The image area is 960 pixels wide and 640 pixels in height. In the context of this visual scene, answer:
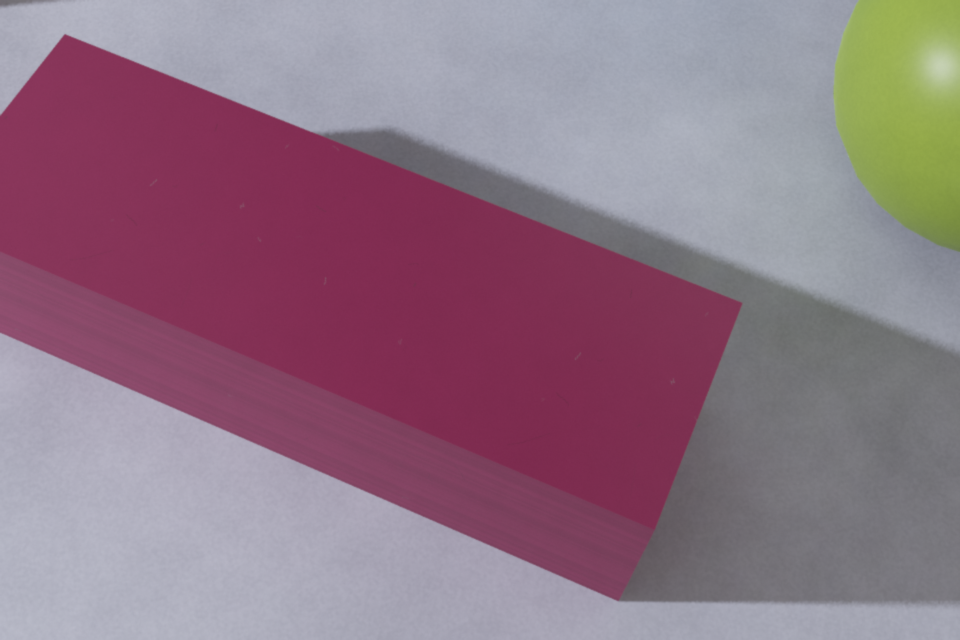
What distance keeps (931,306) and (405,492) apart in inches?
4.73

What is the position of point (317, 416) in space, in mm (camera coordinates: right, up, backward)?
(-28, -17, -238)

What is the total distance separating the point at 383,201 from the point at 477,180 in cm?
5.2

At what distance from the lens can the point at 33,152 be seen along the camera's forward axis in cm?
24.7

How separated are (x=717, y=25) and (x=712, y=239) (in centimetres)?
6.1

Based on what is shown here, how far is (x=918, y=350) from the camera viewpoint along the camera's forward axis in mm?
282

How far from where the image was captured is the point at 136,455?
258 mm

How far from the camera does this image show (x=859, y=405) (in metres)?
0.275

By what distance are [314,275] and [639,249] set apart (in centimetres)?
8.1

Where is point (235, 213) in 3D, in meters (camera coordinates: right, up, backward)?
(-0.044, 0.019, -0.243)

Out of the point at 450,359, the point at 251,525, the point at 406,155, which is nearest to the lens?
the point at 450,359

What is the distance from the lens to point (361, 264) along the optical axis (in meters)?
0.240

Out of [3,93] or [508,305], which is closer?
[508,305]

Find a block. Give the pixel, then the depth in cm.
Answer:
(351, 313), 23.5 cm

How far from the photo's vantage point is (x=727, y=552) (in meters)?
0.257

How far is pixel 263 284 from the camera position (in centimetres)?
23.7

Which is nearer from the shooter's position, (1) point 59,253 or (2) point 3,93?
(1) point 59,253

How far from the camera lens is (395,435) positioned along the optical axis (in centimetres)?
23.1
